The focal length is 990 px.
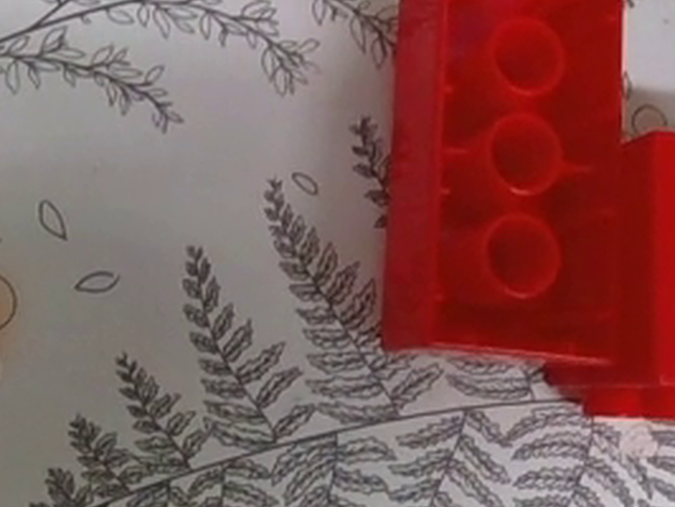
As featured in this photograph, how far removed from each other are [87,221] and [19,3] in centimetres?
3.8

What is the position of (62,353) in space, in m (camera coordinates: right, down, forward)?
(-0.044, 0.016, 0.153)

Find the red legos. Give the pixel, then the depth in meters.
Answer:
(516, 181), 0.159 meters

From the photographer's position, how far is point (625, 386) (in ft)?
0.528

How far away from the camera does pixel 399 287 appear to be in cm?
16.0

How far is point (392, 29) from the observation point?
0.178m

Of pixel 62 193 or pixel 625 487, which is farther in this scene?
pixel 625 487

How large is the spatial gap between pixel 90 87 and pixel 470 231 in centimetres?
6.6

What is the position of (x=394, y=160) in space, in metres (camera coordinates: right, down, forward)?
(0.009, -0.015, 0.167)

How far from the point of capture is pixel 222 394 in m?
0.160

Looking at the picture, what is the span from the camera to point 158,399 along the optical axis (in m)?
0.156

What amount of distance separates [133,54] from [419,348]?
6.8cm

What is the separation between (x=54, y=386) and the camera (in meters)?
0.152

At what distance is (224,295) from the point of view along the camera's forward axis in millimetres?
162

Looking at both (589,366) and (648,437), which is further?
(648,437)

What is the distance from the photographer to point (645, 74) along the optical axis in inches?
7.59

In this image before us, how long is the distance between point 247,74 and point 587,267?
6.4 cm
